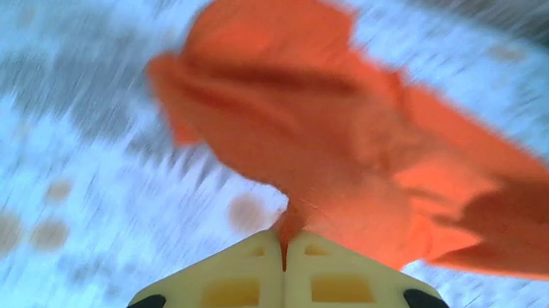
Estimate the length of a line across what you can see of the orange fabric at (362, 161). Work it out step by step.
True size ≈ 46.9 cm
Opposite edges: (195, 23), (498, 274)
Size in the image = √((498 - 195)² + (274 - 23)²) = 393 px
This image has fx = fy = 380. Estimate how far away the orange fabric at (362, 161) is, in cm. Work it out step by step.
Distance from the camera = focal length · true size / size in the image = 380 · 46.9 / 393 = 45.3 cm
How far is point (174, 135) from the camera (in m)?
0.40
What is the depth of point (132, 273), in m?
0.33
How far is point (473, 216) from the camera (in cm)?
46.7
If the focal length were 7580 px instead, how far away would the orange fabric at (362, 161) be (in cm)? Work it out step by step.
Distance from the camera = focal length · true size / size in the image = 7580 · 46.9 / 393 = 904.6 cm
